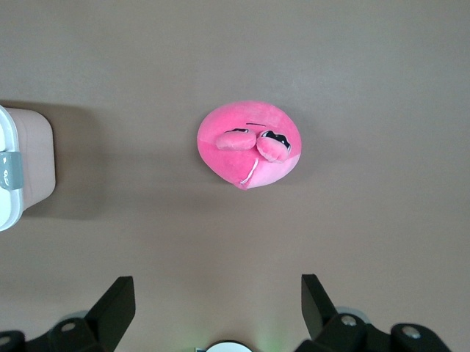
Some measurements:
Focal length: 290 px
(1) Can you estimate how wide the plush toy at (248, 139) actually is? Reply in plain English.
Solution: To fit around the plush toy at (248, 139), the fingers should spread 6.7 in.
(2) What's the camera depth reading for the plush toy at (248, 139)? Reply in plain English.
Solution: The range from the camera to the plush toy at (248, 139) is 16.5 in.
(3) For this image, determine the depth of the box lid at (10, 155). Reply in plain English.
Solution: The box lid at (10, 155) is at a depth of 18.6 in.
